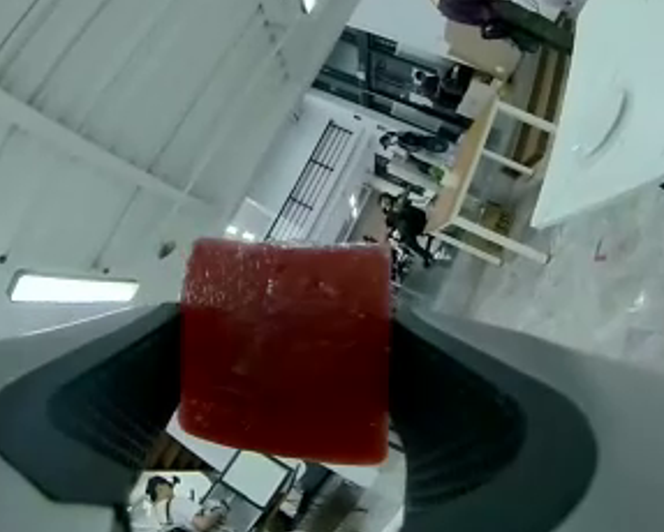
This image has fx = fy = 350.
I want the one farther from the camera, the spot at [419, 17] or the spot at [290, 410]. Answer: the spot at [419, 17]
I want the one farther from the camera, the spot at [56, 290] or the spot at [244, 17]. Answer: the spot at [244, 17]
I want the one farther from the camera, the spot at [56, 40] or the spot at [322, 137]. Answer: the spot at [322, 137]
What depth does the camera see the spot at [338, 8] at? Report lengths in metres. Answer: 3.98 m
Calculate the distance from the spot at [290, 410] to the spot at [338, 8]. Report lengths in metres. Answer: 5.27 m
